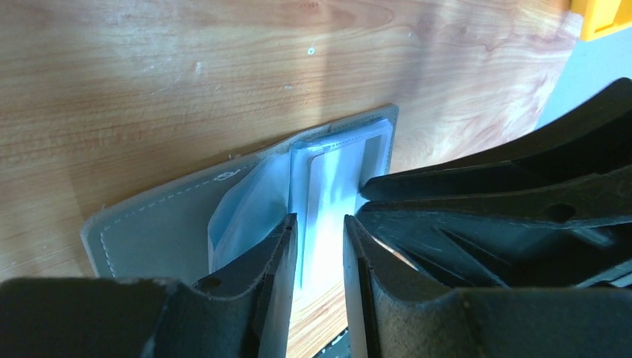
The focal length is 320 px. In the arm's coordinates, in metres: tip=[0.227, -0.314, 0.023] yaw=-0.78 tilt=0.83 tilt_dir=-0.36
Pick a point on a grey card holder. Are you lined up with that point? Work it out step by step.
Grey card holder: pixel (145, 235)
Where the gripper would land if lowered straight down: (304, 210)
Error right in the image: about -0.066 m
Error up in the image: about 0.023 m (measured parallel to the ground, though from here the point appears below the landing spot)
Image right, in the arm's axes = (cos(yaw), sin(yaw)) = (cos(-0.78), sin(-0.78)) = (0.711, -0.703)
Image up, in the arm's axes = (-sin(yaw), cos(yaw)) = (0.703, 0.711)
Move = error right * image right + error up * image up = -0.066 * (0.711, -0.703) + 0.023 * (0.703, 0.711) = (-0.031, 0.063) m
New position = tip + move = (0.227, -0.314) + (-0.031, 0.063) = (0.196, -0.251) m
Length of the move = sqrt((-0.031)^2 + 0.063^2) = 0.070 m
Lined up (within 0.02 m)? 0.070 >= 0.02, so no
